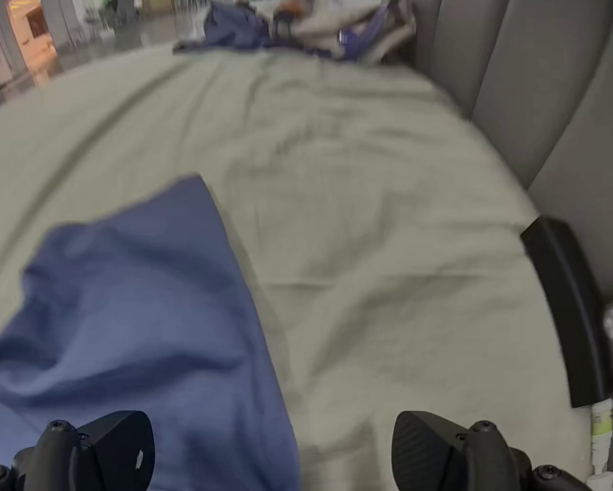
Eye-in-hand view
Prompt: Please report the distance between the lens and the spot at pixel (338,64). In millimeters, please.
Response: Estimated at 428 mm.

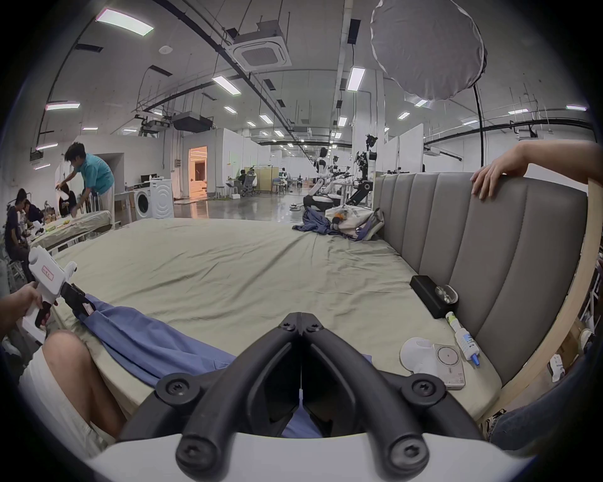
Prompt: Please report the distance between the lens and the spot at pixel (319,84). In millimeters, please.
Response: Estimated at 4981 mm.

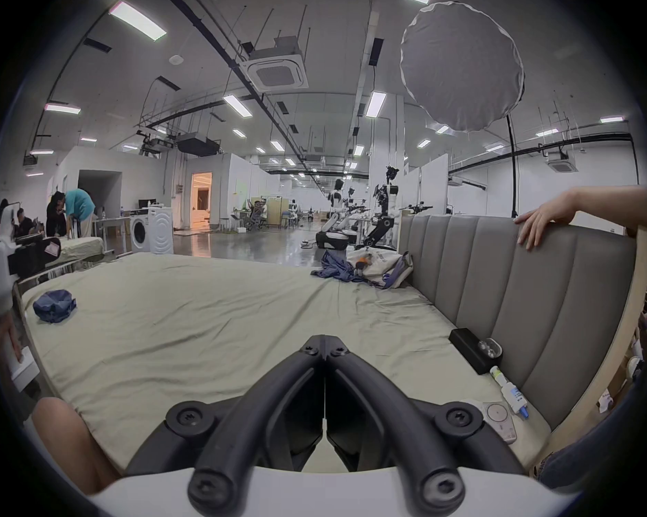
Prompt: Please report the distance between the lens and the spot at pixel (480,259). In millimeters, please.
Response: Estimated at 432 mm.

